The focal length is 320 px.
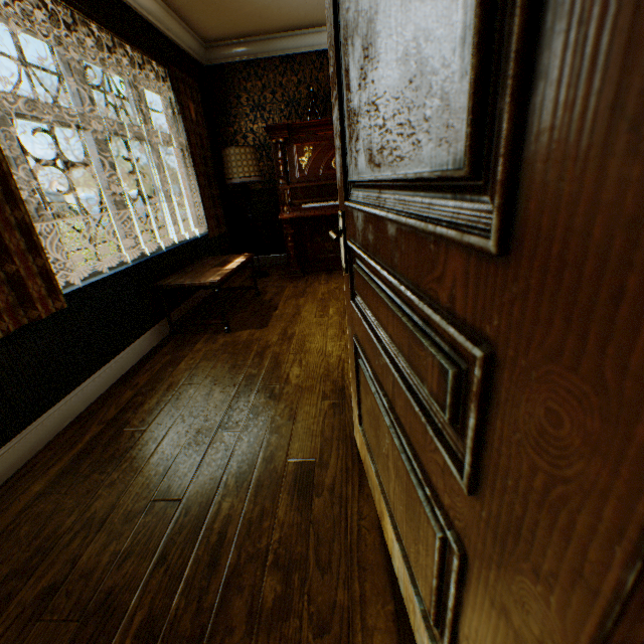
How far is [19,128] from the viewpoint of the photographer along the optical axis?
47531 millimetres

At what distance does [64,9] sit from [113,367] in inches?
104

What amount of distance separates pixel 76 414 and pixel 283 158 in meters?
3.77

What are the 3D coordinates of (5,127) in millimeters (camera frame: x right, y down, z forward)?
(-1915, -1178, 1948)

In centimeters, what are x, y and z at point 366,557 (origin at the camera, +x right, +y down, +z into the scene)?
(17, 89, 121)

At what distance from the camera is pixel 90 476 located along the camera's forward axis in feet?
5.58

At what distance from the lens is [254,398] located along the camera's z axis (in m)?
2.19

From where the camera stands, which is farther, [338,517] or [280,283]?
[280,283]

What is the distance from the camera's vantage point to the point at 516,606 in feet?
1.34

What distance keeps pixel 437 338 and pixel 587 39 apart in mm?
398

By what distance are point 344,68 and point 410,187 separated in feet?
1.79

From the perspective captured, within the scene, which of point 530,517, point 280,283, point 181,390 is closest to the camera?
point 530,517

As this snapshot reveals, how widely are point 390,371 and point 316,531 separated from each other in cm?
89

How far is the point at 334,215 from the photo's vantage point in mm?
4738

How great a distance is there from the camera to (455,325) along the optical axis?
1.51ft

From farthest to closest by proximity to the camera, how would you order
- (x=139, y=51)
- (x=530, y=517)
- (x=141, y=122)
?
(x=141, y=122) → (x=139, y=51) → (x=530, y=517)

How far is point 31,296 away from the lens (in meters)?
1.82

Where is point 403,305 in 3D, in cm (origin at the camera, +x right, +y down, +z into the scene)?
(18, -4, 71)

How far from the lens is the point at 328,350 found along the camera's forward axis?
271 centimetres

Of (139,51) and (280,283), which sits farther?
(280,283)

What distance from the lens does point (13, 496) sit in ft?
5.34

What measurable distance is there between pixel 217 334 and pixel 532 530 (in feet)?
10.3

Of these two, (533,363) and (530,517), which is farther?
(530,517)
